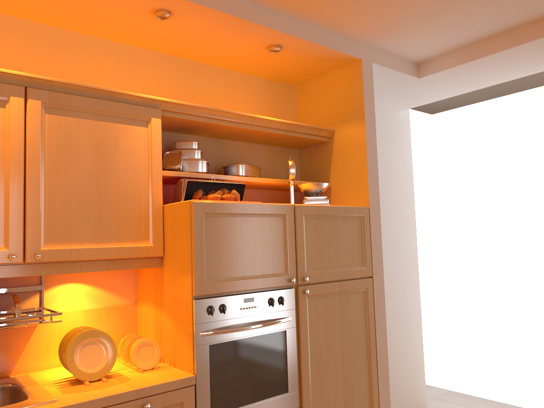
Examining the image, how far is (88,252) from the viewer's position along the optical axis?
2009 mm

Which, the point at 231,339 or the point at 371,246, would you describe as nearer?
the point at 231,339

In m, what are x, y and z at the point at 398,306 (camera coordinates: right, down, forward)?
(1.04, 0.84, 3.87)

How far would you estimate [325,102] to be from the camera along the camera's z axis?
311 cm

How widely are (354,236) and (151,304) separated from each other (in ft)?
3.87

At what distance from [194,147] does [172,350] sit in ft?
3.43

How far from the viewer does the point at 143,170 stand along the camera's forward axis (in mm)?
2211

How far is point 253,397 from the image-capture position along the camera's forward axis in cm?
217

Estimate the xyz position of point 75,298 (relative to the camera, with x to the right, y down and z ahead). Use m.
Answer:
(-0.95, 0.46, 2.28)

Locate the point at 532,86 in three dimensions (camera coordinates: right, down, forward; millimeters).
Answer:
(2126, -960, 3844)

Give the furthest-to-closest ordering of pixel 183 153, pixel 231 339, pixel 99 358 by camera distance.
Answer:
pixel 183 153, pixel 231 339, pixel 99 358

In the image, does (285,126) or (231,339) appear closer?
(231,339)

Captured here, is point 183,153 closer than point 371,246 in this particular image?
Yes

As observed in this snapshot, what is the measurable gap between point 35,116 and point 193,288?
0.96 meters

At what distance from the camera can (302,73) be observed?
309cm

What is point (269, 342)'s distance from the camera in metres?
2.25

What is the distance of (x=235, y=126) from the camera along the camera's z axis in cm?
260

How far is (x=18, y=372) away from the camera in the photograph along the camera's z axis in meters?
2.09

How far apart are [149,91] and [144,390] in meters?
1.57

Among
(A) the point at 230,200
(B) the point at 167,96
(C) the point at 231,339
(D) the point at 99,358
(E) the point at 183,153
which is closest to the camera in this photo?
(D) the point at 99,358

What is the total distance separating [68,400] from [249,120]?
162cm

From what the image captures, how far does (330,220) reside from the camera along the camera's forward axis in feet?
8.52

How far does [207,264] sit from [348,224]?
0.96 meters
